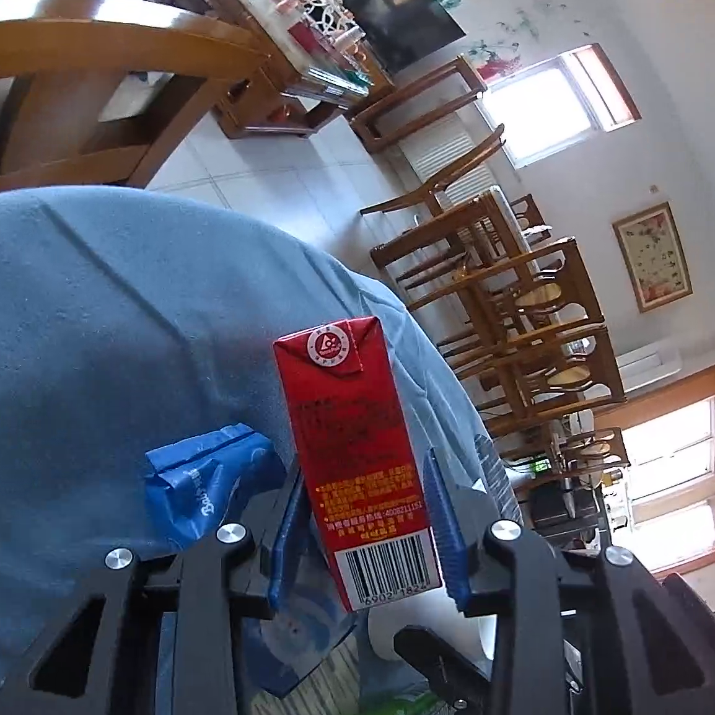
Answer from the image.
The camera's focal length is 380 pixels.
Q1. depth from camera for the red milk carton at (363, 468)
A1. From the lens, the red milk carton at (363, 468) is about 10.3 centimetres away.

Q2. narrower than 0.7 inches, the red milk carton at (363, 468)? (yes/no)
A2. No

